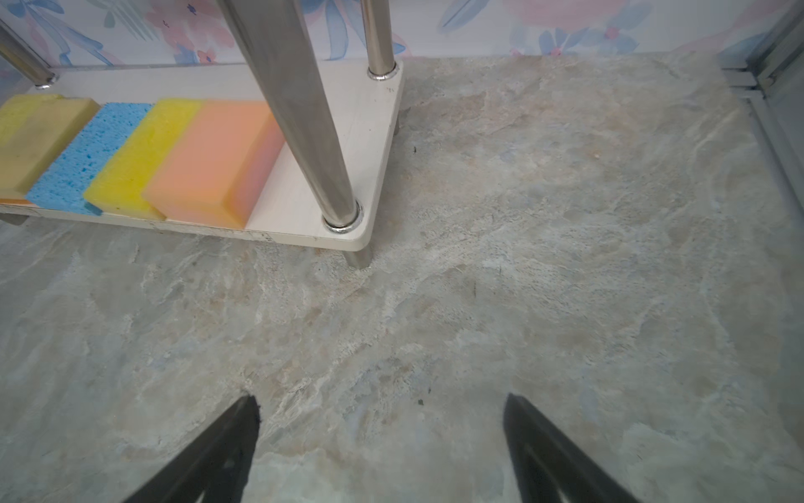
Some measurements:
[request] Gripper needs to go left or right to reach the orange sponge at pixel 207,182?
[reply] Left.
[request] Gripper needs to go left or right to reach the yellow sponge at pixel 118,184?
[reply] Left.
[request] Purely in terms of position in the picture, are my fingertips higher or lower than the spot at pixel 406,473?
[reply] Higher.
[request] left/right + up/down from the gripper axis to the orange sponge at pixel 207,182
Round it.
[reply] Left 0.12 m, up 0.04 m.
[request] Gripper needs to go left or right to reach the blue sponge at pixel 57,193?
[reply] Left.
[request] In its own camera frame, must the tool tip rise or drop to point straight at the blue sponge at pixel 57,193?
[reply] Up.
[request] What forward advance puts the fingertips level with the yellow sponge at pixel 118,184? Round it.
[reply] 0.17 m.
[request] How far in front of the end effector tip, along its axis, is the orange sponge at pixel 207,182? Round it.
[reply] 0.14 m.
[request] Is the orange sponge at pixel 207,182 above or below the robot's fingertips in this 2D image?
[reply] Above.
